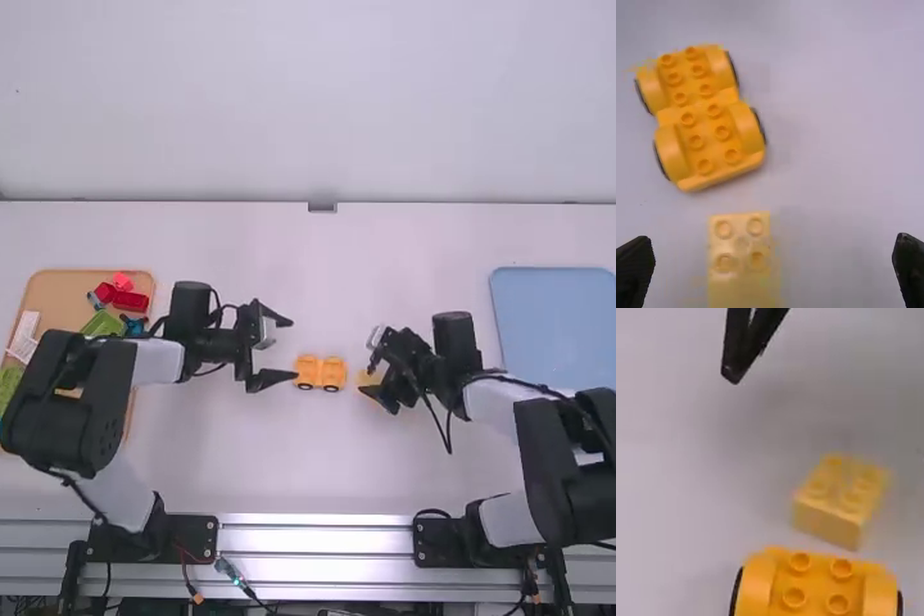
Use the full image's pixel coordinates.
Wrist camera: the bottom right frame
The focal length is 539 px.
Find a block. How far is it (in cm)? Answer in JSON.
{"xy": [840, 499], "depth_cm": 23.7}
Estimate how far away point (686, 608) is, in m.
0.221
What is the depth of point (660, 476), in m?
0.275
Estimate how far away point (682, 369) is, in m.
0.341
